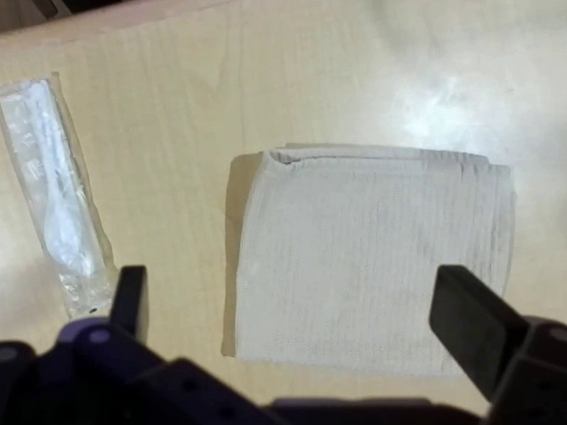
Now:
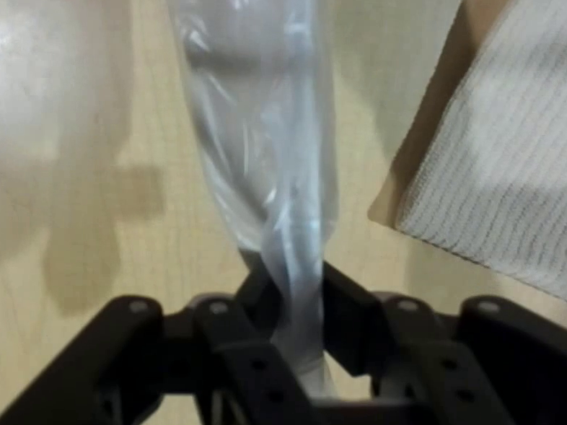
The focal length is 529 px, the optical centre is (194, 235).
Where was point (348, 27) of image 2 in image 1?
[170, 253]
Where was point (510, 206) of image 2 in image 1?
[295, 326]
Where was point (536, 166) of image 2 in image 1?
[299, 300]
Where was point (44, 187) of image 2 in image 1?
hidden
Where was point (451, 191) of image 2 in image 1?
[258, 328]
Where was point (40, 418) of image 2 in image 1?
on the gripper
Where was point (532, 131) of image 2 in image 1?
[287, 283]
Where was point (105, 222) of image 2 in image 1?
hidden
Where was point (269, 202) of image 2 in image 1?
hidden
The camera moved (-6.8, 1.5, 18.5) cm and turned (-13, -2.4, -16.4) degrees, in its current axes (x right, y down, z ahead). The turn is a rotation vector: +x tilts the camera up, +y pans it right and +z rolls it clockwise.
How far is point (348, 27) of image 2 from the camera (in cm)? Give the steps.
Match in image 1: (170, 253)
Lens distortion: small
Without the rotation = (170, 253) rotated by (13, 2.4, 16.4) degrees = (205, 129)
Shift in x = 205 − 348 = -143 px
Pixels from centre = 205 − 194 = 11 px
Depth = (focal length × move right − pixels from centre × move ahead) ÷ shift = (529 × (-6.8) − 11 × 18.5) ÷ (-143) = (-3597.2 − 203.5) ÷ (-143) = -3800.7 ÷ (-143) = 26.6 cm
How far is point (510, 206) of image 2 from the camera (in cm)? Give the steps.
Match in image 1: (295, 326)
Lens distortion: small
Without the rotation = (295, 326) rotated by (13, 2.4, 16.4) degrees = (303, 235)
Shift in x = 303 − 510 = -207 px
Pixels from centre = 303 − 194 = 109 px
Depth = (focal length × move right − pixels from centre × move ahead) ÷ shift = (529 × (-6.8) − 109 × 18.5) ÷ (-207) = (-3597.2 − 2016.5) ÷ (-207) = -5613.7 ÷ (-207) = 27.1 cm
